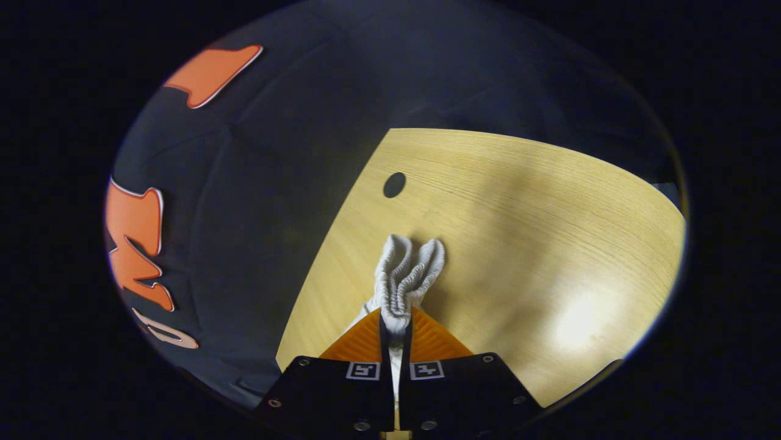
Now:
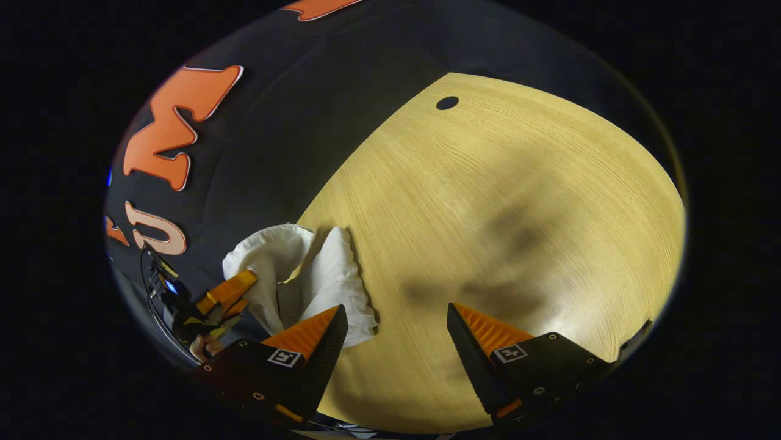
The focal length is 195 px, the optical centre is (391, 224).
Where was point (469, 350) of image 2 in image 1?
on the gripper
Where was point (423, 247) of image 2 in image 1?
hidden
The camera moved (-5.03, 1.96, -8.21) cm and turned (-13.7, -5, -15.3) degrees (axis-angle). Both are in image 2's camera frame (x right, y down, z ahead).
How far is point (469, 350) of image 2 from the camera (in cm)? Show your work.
Same point in image 1: it moves with the camera, so can't triangulate
Estimated depth ≈ 8.4 cm
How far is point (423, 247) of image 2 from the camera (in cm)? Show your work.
Same point in image 1: hidden, so can't triangulate
Estimated depth ≈ 26.4 cm
